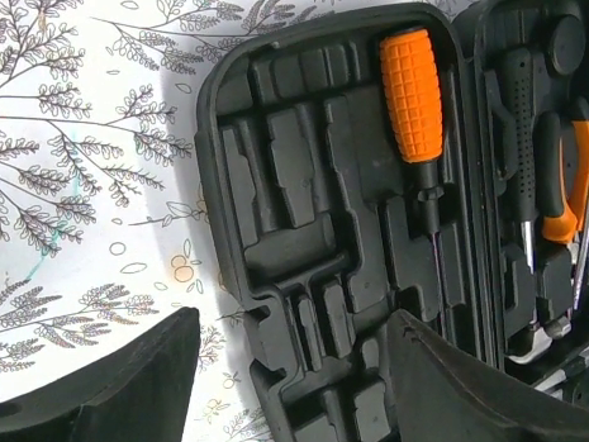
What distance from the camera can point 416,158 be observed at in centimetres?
25.2

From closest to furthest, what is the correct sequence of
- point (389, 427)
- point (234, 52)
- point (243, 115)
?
1. point (234, 52)
2. point (243, 115)
3. point (389, 427)

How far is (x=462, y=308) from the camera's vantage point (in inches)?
11.57

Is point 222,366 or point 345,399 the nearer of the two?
point 222,366

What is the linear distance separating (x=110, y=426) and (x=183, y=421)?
2.02 inches

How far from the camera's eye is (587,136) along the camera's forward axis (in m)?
0.329

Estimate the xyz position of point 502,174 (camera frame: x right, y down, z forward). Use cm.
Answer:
(12.4, -2.8, 29.4)

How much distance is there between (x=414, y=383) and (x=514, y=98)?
0.235 meters

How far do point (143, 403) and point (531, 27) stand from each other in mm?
323

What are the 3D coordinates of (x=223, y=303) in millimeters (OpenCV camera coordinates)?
(-35, 40, 239)

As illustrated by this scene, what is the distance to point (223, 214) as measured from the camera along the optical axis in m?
0.200

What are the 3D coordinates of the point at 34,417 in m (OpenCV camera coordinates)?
(-0.037, 0.028, 0.069)

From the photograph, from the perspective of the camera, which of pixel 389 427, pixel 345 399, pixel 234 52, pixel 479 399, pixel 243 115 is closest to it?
pixel 479 399

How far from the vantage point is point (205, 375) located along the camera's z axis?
0.786ft

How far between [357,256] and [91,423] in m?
0.186

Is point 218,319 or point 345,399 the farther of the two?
point 345,399

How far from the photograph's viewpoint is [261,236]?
0.224 m

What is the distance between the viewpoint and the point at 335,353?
0.813ft

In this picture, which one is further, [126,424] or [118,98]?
[118,98]

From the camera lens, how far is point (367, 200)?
252 mm

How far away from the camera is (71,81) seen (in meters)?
0.195

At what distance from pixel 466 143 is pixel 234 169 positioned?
0.131 metres
